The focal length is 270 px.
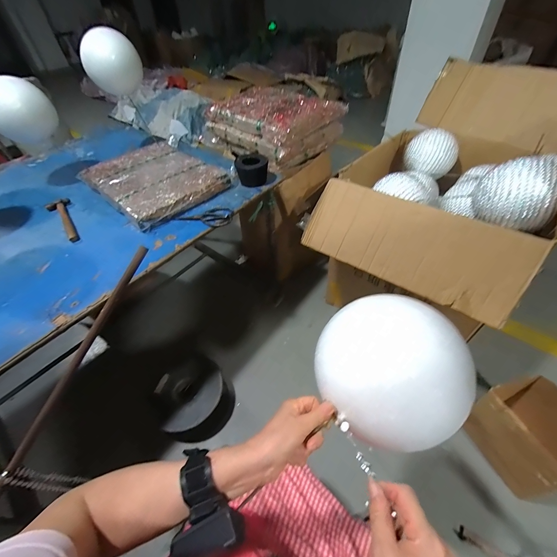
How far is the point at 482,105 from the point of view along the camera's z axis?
113.3cm

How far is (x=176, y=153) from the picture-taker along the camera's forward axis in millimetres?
1142

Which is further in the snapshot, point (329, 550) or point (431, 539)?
point (329, 550)

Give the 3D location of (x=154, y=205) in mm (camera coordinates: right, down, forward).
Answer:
(-398, -236, 878)

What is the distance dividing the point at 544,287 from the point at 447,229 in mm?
1340

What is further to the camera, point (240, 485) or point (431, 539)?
point (240, 485)

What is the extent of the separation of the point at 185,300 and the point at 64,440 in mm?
824

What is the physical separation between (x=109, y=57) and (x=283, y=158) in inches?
30.27

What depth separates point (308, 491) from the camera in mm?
582

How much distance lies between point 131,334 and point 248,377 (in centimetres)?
79.1

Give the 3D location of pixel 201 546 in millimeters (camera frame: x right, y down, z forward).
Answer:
(-78, 270, 276)

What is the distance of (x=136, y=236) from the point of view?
0.850m

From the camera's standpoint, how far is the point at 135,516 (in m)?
0.287

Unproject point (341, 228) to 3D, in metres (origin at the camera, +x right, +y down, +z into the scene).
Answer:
(0.216, -0.172, 0.942)

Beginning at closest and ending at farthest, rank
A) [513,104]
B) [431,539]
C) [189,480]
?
[431,539] → [189,480] → [513,104]

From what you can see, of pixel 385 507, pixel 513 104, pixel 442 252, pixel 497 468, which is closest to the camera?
pixel 385 507

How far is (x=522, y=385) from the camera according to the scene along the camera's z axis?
103.0cm

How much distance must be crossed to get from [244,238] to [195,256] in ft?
1.234

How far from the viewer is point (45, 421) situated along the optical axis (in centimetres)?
84.1

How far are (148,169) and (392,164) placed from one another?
107.0 centimetres

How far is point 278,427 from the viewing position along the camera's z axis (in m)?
0.329

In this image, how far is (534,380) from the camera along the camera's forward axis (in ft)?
3.222
